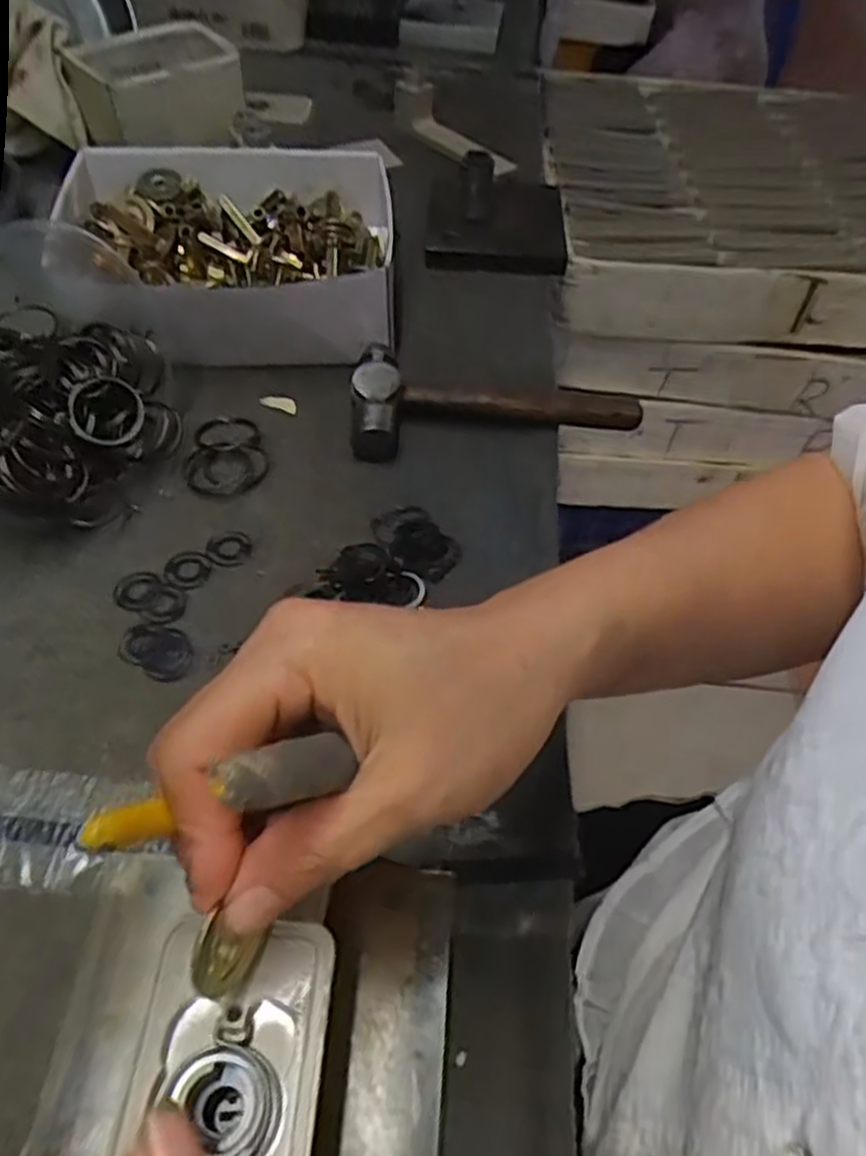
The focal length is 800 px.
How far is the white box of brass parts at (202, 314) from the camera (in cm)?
50.3
